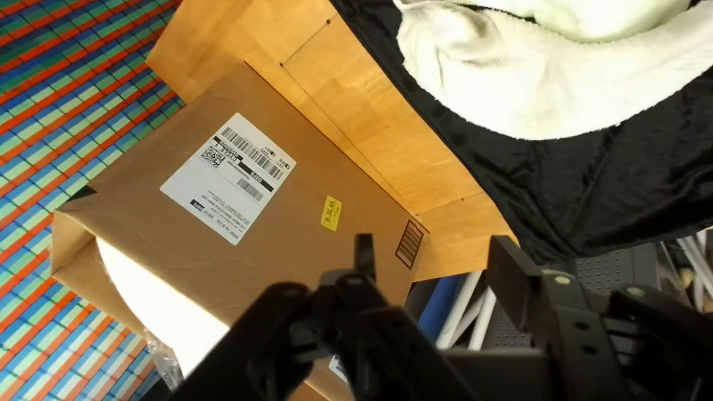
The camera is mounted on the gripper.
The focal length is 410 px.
Tell me how far into the scene the surface at x=490, y=359 sits, measured from the camera. In m, please. Tell me briefly. Answer: 0.094 m from the camera.
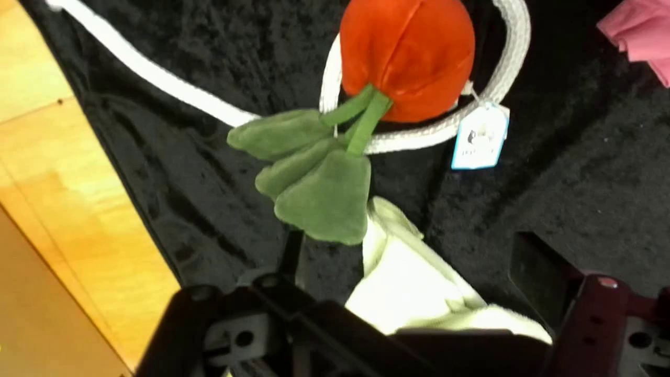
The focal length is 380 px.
Tell me how far into the scene the surface at x=337, y=37 sits, measured from the camera. In m, please. Tell me briefly. Answer: 0.263 m from the camera.
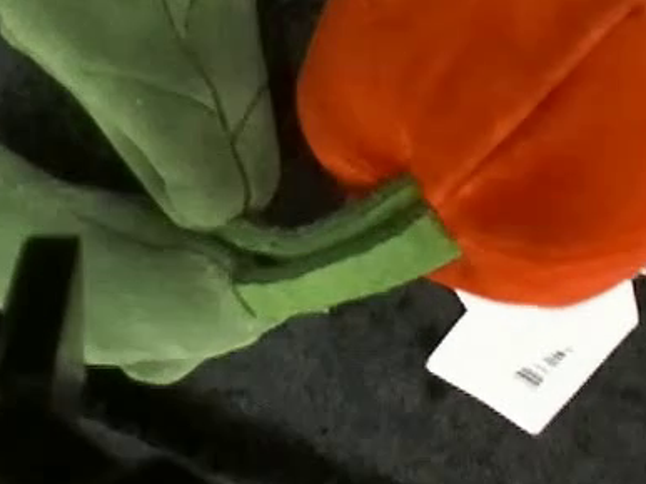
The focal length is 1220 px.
Tell me how far into the scene the red plush at x=513, y=87 sits, measured from the camera. In m, please. Tell me briefly. Answer: 0.208 m from the camera.
